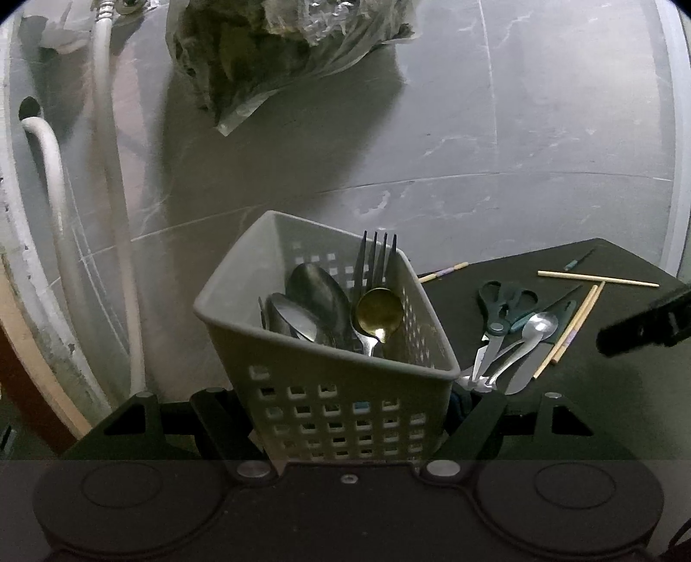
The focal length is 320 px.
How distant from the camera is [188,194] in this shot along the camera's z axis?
1.158 ft

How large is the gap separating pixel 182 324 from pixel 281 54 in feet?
1.242

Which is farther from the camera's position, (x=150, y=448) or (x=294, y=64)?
(x=294, y=64)

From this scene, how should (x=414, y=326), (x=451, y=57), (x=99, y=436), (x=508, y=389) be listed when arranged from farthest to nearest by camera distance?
(x=451, y=57), (x=508, y=389), (x=414, y=326), (x=99, y=436)

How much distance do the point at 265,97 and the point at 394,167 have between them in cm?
20.7

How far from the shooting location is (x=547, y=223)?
1.642ft

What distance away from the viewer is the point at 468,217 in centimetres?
46.0

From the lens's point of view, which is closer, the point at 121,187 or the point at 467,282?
the point at 121,187

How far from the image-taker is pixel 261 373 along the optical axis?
10.0 centimetres

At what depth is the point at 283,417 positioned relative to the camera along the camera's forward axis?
0.110 metres

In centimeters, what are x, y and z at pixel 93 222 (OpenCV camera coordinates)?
(-34.6, -9.9, 32.6)

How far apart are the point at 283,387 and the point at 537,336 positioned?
0.306m

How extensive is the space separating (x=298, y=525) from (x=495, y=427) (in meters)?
0.061

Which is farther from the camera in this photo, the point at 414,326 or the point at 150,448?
the point at 414,326

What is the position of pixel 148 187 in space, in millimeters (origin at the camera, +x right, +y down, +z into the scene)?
(-254, -136, 334)

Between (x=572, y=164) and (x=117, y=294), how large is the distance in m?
0.790

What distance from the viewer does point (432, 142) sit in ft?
1.295

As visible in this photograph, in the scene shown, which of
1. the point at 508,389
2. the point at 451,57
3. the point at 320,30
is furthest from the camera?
the point at 451,57

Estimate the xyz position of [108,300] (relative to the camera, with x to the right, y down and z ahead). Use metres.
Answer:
(-0.356, 0.006, 0.378)

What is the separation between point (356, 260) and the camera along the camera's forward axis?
0.658 feet

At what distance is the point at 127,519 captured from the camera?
0.036 metres

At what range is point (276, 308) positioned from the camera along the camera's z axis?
0.525ft

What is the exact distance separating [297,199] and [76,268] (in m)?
0.273
